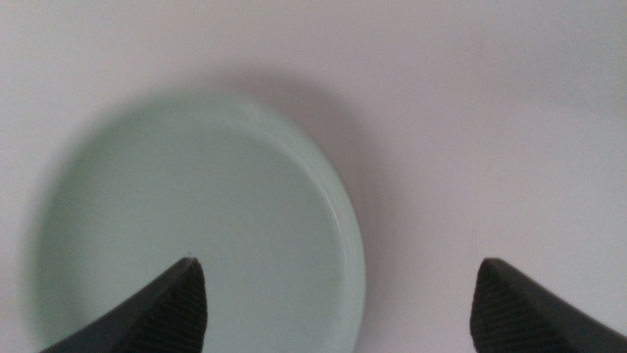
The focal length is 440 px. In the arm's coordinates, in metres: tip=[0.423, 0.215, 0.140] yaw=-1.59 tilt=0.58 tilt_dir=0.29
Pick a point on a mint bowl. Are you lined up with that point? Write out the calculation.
Mint bowl: pixel (197, 226)
Where the gripper would land: (370, 278)
Offset right in the picture ≈ -0.098 m
Offset up in the picture ≈ 0.028 m
Picture right, in the arm's axes = (cos(yaw), sin(yaw)) = (cos(-1.59), sin(-1.59)) = (-0.019, -1.000)
Picture up, in the arm's axes = (-sin(yaw), cos(yaw)) = (1.000, -0.019)
Move = offset right × picture right + offset up × picture up = -0.098 × (-0.019, -1.000) + 0.028 × (1.000, -0.019) = (0.030, 0.097) m
Goal = tip + move = (0.423, 0.215) + (0.030, 0.097) = (0.453, 0.312) m
Length of the move = √(0.030² + 0.097²) = 0.102 m
Lined up (within 0.02 m)? 0.102 ≥ 0.02, so no
